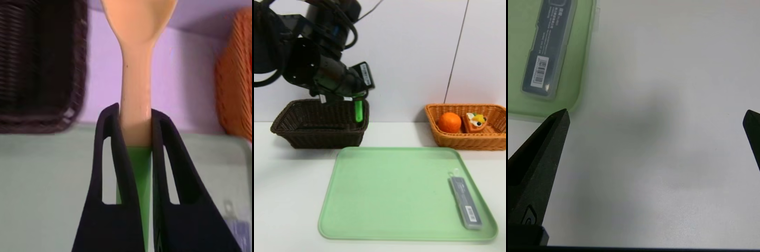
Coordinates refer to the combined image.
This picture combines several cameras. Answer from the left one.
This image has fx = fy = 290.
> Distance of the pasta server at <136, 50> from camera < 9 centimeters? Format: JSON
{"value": false}
